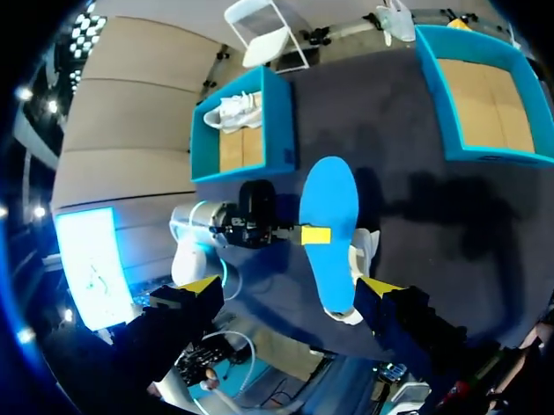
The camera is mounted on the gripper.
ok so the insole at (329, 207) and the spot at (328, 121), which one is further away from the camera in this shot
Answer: the spot at (328, 121)
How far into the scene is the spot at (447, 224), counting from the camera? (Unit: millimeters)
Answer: 295mm
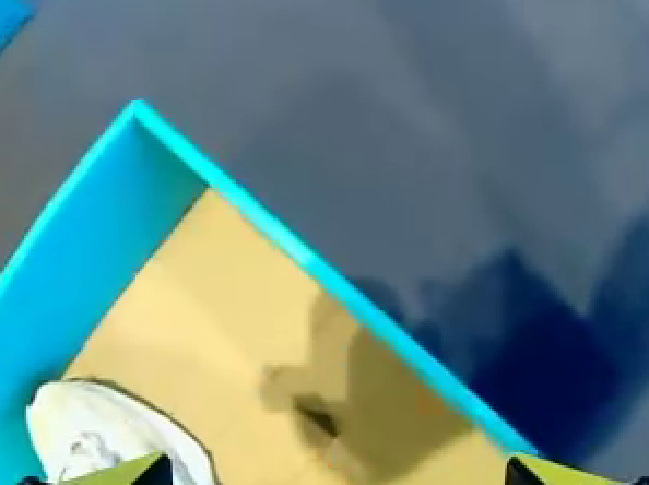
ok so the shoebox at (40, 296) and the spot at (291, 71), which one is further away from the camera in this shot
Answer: the spot at (291, 71)
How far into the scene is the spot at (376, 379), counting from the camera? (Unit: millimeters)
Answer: 329mm
